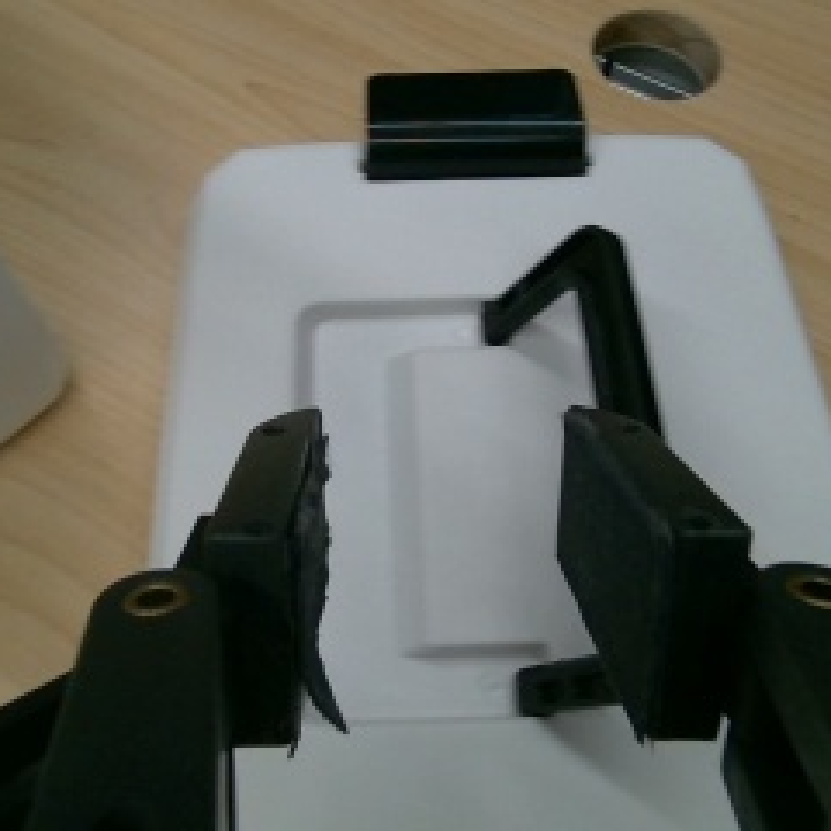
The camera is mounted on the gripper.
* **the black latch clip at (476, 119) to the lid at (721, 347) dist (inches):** 3.8
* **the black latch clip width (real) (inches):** 1.2
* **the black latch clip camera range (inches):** 8.7
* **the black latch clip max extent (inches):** 2.5
